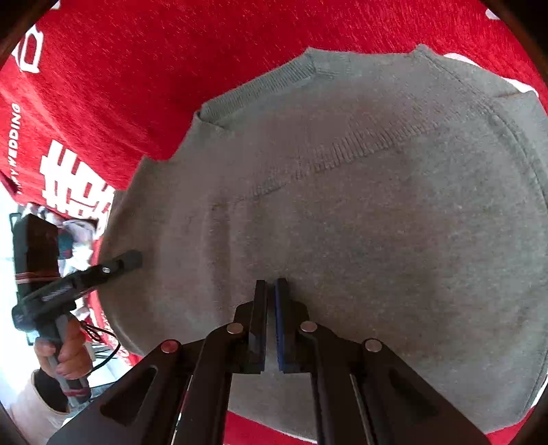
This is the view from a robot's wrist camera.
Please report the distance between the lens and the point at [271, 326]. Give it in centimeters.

Looks like 10.8 cm.

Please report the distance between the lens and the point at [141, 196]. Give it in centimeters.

Looks like 19.3 cm.

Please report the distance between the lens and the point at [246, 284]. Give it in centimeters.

Looks like 12.6 cm.

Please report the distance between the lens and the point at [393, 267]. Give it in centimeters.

Looks like 8.9 cm.

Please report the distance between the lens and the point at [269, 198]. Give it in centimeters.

Looks like 13.3 cm.

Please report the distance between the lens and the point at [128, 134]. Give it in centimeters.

Looks like 21.4 cm.

